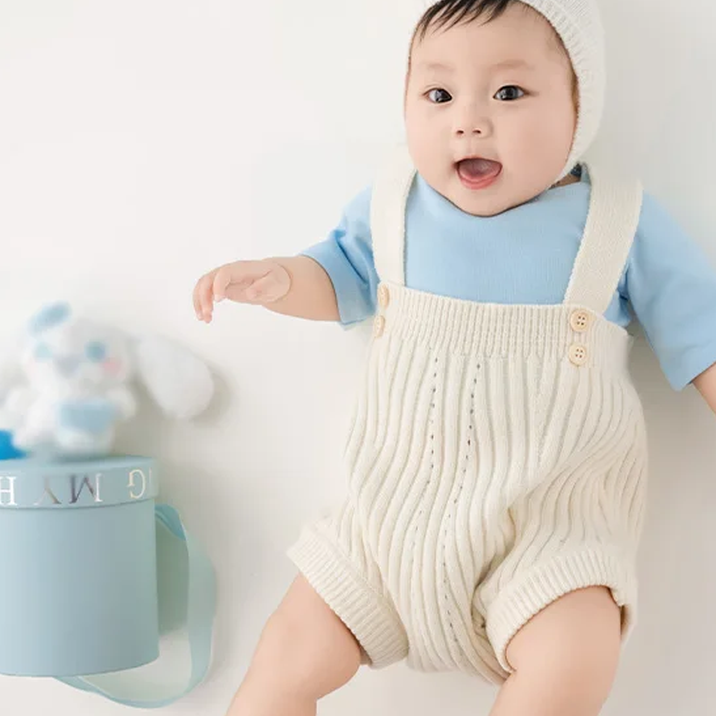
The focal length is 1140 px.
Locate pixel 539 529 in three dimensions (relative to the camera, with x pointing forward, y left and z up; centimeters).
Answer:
(99, -16, -15)

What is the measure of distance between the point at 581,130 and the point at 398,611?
0.46 meters

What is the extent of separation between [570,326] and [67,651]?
57 centimetres

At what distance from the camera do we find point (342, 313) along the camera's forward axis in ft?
3.70

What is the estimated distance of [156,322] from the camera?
48.8 inches

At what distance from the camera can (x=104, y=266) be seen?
1255 mm

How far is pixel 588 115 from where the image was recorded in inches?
40.0

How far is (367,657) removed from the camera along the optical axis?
3.43ft

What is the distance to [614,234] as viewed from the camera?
3.36 feet

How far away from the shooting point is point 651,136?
1.11 m

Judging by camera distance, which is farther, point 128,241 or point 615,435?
point 128,241

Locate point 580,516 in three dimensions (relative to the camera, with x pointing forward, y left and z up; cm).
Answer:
(100, -20, -14)

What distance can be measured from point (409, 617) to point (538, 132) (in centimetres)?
44

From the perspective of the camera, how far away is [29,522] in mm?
1103

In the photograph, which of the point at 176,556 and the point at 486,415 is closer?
the point at 486,415

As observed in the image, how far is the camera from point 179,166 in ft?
4.07

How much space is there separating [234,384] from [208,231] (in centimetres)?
17

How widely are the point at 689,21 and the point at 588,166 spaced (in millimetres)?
181

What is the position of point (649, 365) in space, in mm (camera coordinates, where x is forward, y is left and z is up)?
(1110, -286, -8)

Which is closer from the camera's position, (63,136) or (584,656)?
(584,656)

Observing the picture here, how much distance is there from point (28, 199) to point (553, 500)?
68cm
